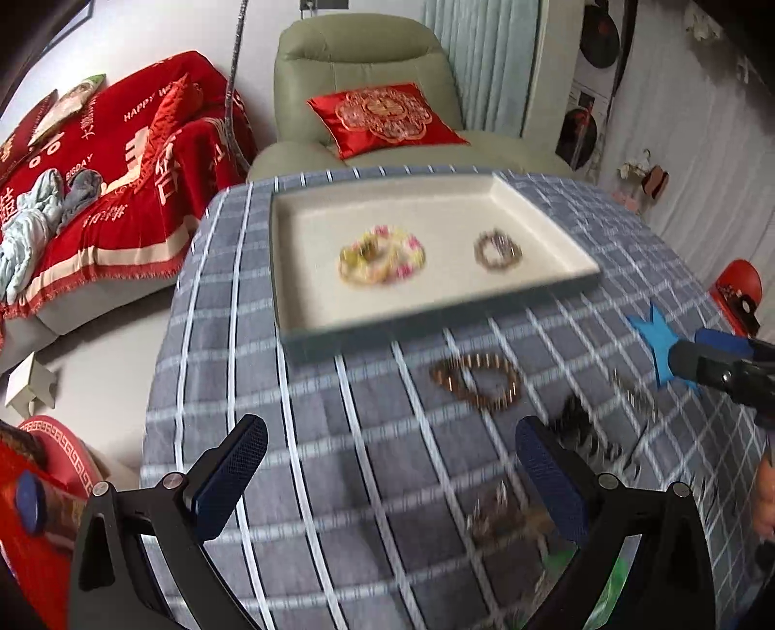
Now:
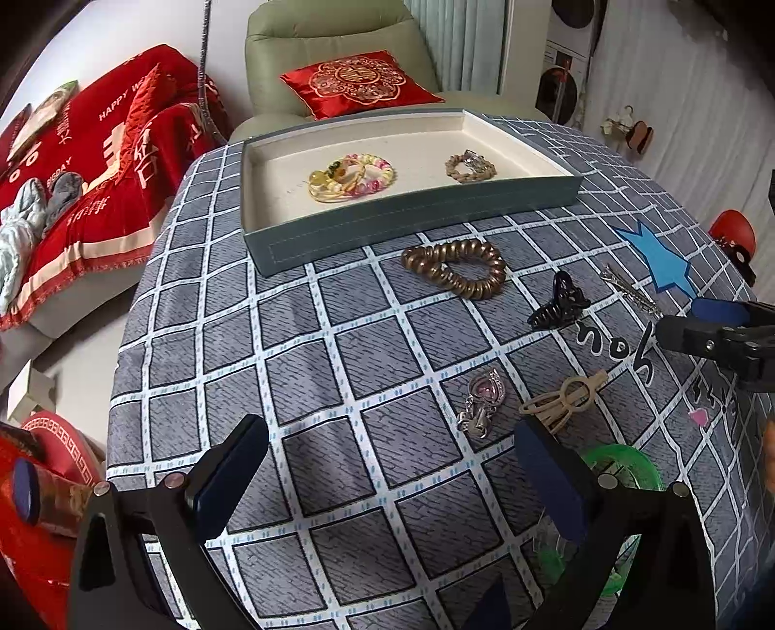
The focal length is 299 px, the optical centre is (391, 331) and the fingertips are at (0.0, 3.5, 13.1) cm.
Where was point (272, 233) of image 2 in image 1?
[308, 339]
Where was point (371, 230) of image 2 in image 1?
[400, 328]
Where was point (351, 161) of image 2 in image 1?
[381, 234]
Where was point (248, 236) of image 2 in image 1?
[284, 338]
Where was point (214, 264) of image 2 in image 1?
[241, 340]
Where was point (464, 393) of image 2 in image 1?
[473, 502]
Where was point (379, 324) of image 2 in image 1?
[405, 433]
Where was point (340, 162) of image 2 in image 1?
[371, 239]
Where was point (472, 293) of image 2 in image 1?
[490, 405]
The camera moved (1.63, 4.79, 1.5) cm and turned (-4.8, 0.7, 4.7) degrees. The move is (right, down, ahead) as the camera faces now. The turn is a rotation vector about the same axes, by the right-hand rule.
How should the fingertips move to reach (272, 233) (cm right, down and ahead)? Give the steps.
Same point in image 1: (308, 339)
Lens distortion: too large to triangulate
Depth ≈ 15.3 cm
Right of the camera ≈ -6.7 cm
Down from the camera ≈ -5.5 cm
Offset = (right, down, depth) − fingertips = (-6.7, -5.5, 15.3) − (0.0, 3.5, 13.1) = (-6.7, -9.0, 2.2) cm
If I closed now, would that point be between the fingertips? no
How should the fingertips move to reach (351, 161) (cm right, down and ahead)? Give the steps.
Same point in image 1: (381, 234)
Lens distortion: too large to triangulate
Depth ≈ 24.5 cm
Right of the camera ≈ -3.7 cm
Down from the camera ≈ -15.9 cm
Offset = (right, down, depth) − fingertips = (-3.7, -15.9, 24.5) − (0.0, 3.5, 13.1) = (-3.7, -19.4, 11.4) cm
If I closed now, would that point be between the fingertips? no
